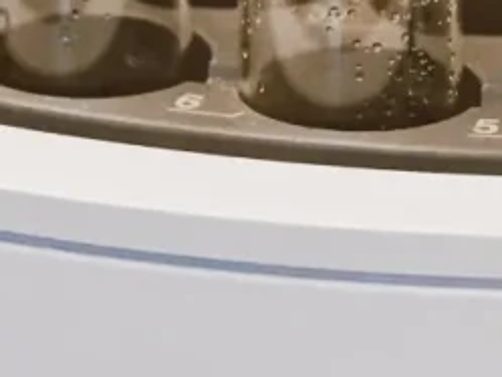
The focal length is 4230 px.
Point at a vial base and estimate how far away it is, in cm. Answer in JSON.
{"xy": [357, 91], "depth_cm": 43.8}
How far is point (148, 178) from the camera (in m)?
0.424
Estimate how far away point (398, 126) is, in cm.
43.6
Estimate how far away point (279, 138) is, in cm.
42.9
